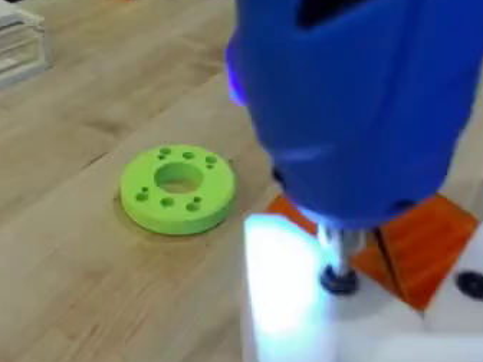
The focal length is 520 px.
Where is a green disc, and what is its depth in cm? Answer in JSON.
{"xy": [178, 177], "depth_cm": 41.8}
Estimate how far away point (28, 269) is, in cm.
34.8
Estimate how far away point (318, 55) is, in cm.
7.9
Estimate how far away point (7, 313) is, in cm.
32.1
